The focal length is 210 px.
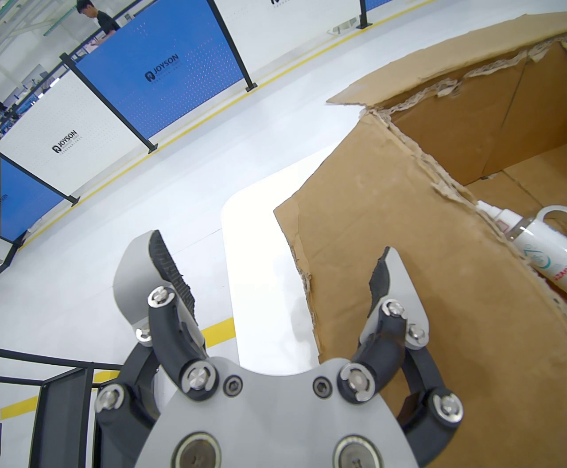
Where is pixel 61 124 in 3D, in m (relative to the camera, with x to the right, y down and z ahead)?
(-2.383, -1.278, 2.161)

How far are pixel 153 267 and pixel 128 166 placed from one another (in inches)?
126.92

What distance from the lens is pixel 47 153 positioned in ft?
7.547

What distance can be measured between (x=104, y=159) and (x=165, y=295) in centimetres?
343.5

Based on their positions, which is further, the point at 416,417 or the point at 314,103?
the point at 314,103

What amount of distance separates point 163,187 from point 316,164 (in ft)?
6.509

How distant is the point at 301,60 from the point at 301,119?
4.039 ft

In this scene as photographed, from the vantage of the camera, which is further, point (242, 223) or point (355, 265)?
point (242, 223)

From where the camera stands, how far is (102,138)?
7.873 ft

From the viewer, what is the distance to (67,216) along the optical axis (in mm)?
2597

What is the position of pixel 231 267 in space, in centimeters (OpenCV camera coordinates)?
(-7.1, 4.4, 33.6)

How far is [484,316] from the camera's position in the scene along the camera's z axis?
8.3cm

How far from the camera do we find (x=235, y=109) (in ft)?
7.345

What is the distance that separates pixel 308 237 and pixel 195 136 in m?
2.554

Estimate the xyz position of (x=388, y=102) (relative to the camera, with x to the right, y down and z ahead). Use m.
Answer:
(0.093, -0.112, 0.168)

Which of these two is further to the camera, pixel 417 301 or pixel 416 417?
pixel 417 301

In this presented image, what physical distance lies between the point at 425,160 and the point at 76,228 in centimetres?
320.5

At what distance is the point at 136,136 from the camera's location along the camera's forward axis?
2.483 meters

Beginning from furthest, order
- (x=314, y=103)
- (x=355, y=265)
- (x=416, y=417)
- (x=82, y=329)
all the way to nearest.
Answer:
(x=314, y=103) → (x=82, y=329) → (x=355, y=265) → (x=416, y=417)

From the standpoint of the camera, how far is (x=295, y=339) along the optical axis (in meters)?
0.246

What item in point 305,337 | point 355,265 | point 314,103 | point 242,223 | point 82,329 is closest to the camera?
point 355,265

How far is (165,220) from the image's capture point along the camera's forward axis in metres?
1.697

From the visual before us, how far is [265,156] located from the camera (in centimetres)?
162.5
